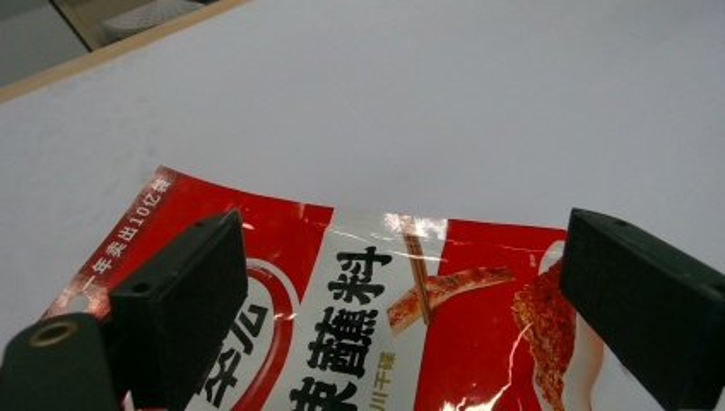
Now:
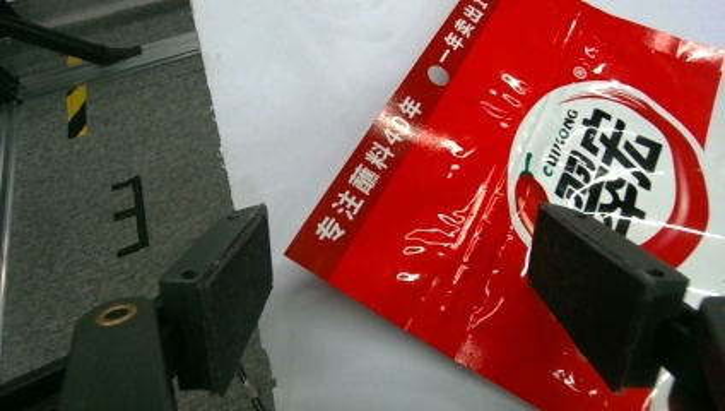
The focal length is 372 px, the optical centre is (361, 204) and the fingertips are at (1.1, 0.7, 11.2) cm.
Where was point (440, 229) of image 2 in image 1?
out of view
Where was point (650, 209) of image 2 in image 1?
[243, 374]
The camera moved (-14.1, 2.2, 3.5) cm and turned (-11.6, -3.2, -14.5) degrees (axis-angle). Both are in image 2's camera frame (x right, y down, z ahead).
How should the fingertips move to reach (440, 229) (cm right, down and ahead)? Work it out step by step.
In image 1: out of view, so can't triangulate
Estimated depth ~ 11.3 cm
Right of the camera = (x - centre x) * depth / focal length = (440 - 361) * 11.3 / 372 = 2.4 cm
Down from the camera = (y - centre y) * depth / focal length = (229 - 204) * 11.3 / 372 = 0.8 cm
Offset = (right, down, depth) - fingertips = (2.4, 0.8, 11.3) - (1.1, 0.7, 11.2) = (1.3, 0.1, 0.1) cm
If I closed now, would that point be between the fingertips? yes
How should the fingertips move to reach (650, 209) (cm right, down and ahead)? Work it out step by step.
In image 1: (243, 374)
Lens distortion: small
Corrected for the turn = (243, 374) rotated by (11.6, 3.2, 14.5) degrees = (245, 259)
Parallax in x = 245 - 650 = -405 px
Pixels from centre = 245 - 361 = -116 px
Depth = (focal length * move right - pixels from centre * move ahead) / parallax = (372 * (-14.1) - (-116) * 3.5) / (-405) = (-5245.2 - (-406)) / (-405) = -4839.2 / (-405) = 11.9 cm
Right of the camera ~ 9.4 cm
Down from the camera ~ 0.2 cm
Offset = (right, down, depth) - fingertips = (9.4, 0.2, 11.9) - (1.1, 0.7, 11.2) = (8.3, -0.5, 0.7) cm
If I closed now, would that point be between the fingertips? no
